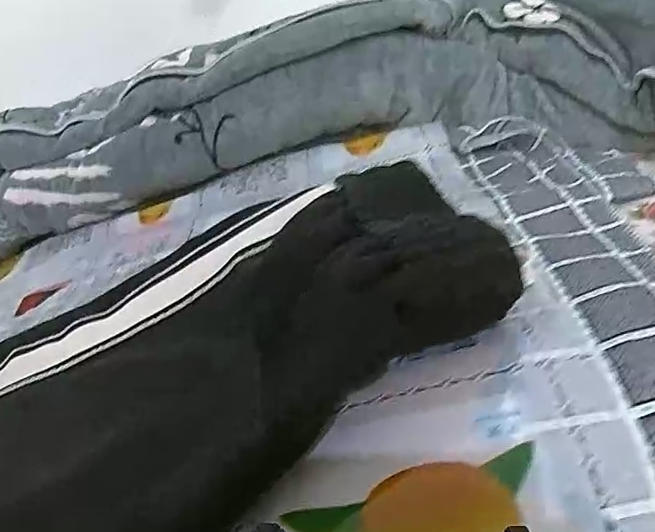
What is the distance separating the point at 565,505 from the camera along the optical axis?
13.3cm

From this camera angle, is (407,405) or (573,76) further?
(573,76)

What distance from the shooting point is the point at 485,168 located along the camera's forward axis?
1.423ft

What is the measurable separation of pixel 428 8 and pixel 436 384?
421mm

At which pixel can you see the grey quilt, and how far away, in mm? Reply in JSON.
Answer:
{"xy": [467, 47], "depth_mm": 489}

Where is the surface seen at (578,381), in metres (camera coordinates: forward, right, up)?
(0.174, 0.092, -0.039)

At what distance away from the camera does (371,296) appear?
0.660 ft

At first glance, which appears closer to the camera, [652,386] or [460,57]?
[652,386]

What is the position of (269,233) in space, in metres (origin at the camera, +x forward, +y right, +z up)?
(0.301, -0.033, 0.019)

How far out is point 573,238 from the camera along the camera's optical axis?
277 millimetres

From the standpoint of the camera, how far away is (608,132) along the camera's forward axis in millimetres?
436

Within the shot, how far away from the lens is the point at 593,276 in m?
0.234

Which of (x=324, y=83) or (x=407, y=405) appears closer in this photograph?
(x=407, y=405)

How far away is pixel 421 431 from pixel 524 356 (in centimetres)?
5.4

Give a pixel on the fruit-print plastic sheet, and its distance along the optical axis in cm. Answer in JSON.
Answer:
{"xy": [467, 421], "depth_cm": 17.4}

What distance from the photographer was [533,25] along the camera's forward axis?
0.467 meters

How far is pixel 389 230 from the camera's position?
22.3 cm

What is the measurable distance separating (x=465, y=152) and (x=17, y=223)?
530mm

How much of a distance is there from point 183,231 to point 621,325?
423 mm
